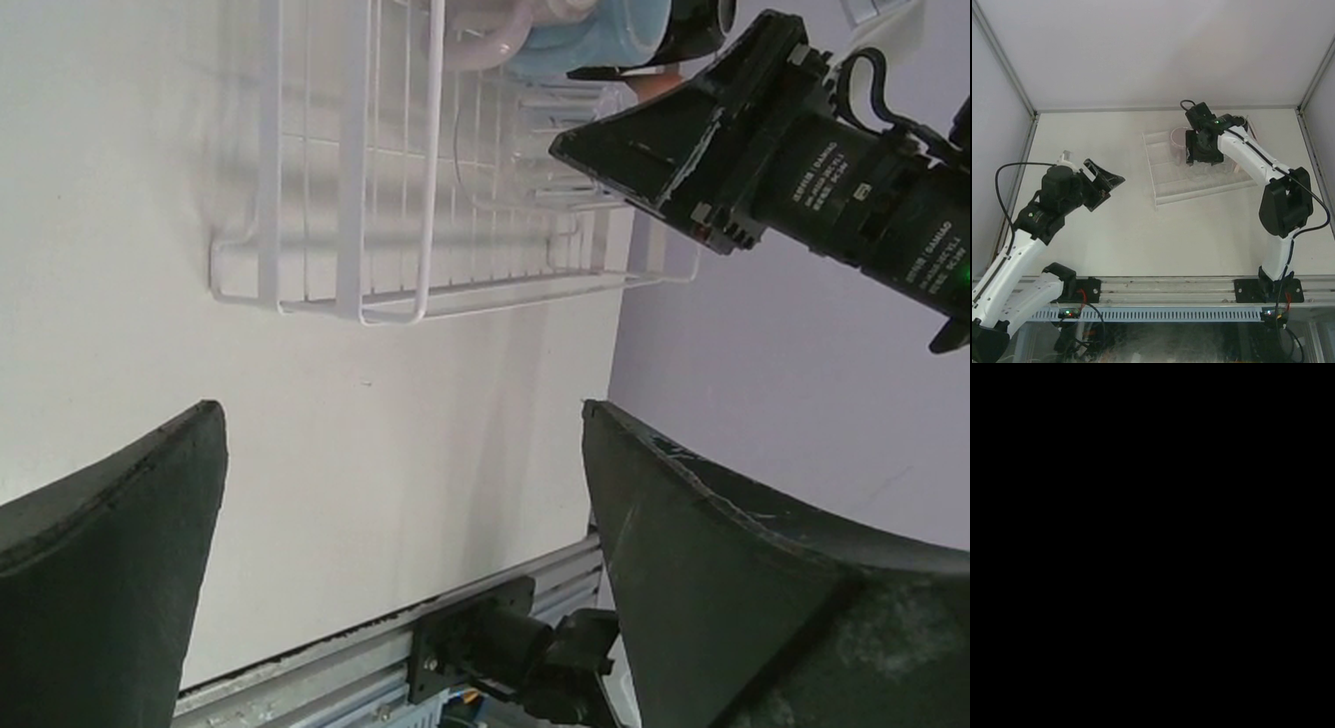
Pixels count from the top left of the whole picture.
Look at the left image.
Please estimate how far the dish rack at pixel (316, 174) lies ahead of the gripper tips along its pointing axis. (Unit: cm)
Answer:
Approximately 25.5 centimeters.
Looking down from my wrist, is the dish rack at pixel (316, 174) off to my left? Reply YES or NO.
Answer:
YES
